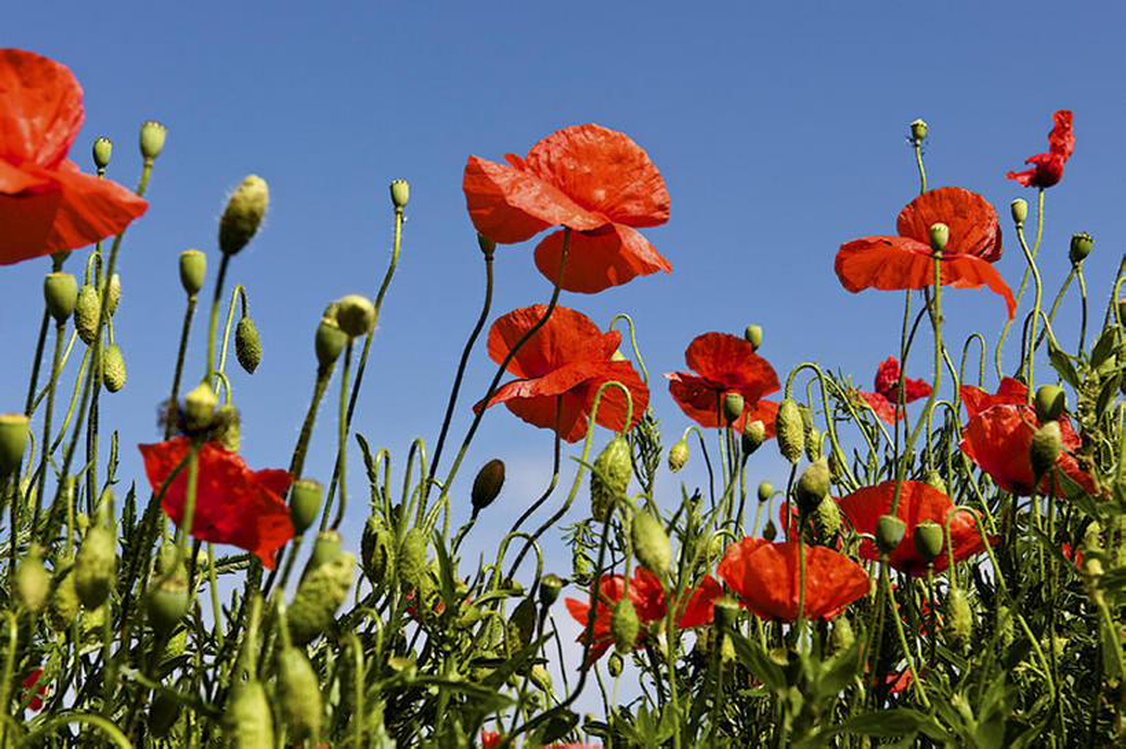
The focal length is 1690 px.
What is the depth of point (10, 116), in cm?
42.5
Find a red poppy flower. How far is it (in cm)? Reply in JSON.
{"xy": [578, 202], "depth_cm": 55.3}
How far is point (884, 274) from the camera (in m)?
0.67
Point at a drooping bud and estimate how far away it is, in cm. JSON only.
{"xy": [609, 477], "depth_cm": 46.2}
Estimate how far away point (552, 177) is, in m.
0.55
